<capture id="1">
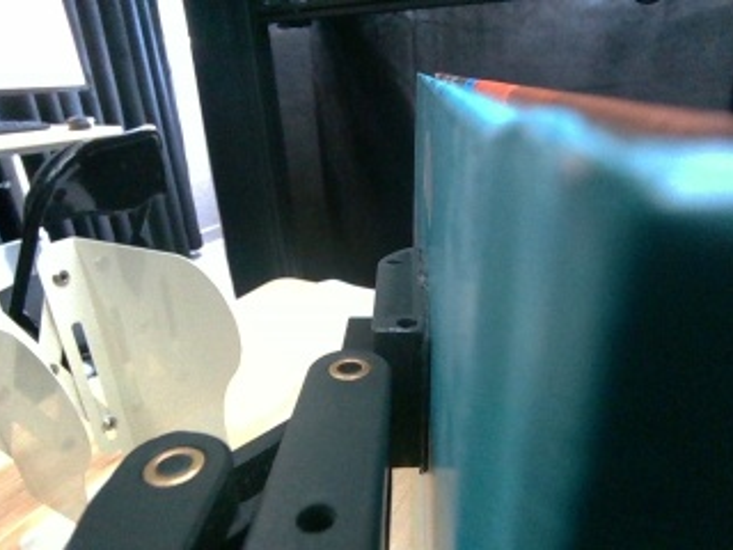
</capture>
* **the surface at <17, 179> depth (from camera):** 162cm.
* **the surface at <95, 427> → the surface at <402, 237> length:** 123cm.
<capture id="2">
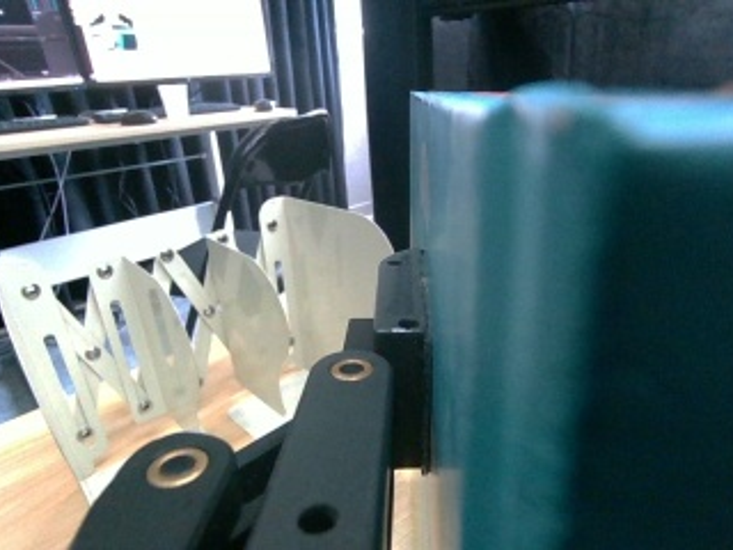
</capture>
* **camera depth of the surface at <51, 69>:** 158cm.
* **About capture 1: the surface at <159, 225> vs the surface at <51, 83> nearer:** The surface at <51, 83>.
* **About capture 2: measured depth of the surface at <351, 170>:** 275cm.
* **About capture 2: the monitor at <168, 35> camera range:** 173cm.
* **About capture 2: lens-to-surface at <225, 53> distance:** 184cm.
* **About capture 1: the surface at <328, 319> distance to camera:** 57cm.
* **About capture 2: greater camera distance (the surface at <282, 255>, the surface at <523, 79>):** The surface at <523, 79>.
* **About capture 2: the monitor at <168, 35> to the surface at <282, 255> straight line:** 163cm.
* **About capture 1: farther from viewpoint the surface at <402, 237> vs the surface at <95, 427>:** The surface at <402, 237>.
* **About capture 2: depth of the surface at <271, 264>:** 43cm.
